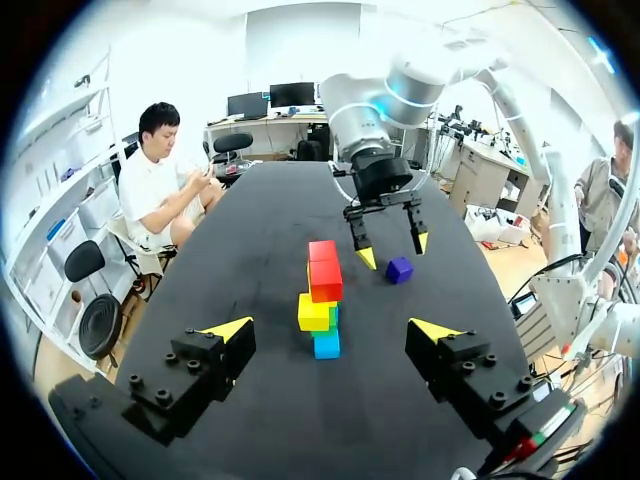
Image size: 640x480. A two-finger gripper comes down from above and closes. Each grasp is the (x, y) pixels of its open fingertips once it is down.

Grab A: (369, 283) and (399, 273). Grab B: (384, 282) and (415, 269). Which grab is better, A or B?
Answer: B

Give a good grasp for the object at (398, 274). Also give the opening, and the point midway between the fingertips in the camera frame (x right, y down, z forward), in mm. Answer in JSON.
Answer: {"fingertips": [[383, 262], [410, 286]], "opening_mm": 68, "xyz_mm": [115, 51, 348]}

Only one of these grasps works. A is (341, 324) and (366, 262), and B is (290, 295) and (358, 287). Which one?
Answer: B

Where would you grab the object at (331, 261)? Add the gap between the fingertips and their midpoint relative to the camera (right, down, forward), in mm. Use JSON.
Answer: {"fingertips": [[300, 282], [346, 279]], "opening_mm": 51, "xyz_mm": [-7, 40, 232]}

